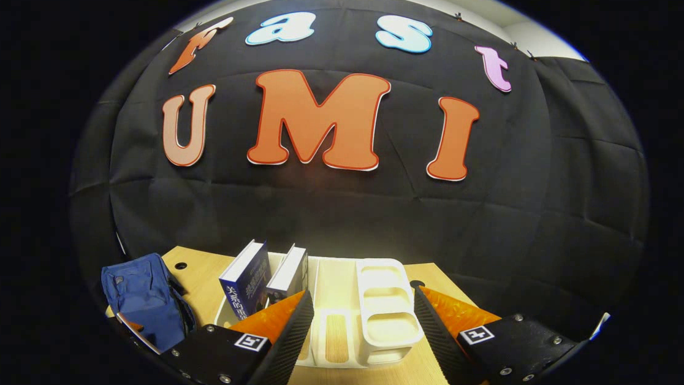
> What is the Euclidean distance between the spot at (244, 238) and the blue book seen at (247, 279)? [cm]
40.2 centimeters
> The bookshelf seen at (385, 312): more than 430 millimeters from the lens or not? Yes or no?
no
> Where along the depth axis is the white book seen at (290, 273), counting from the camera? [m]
0.256 meters
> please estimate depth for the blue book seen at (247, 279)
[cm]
24.5 centimeters
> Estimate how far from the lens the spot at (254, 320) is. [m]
0.085 meters
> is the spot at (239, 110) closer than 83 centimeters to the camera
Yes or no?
yes
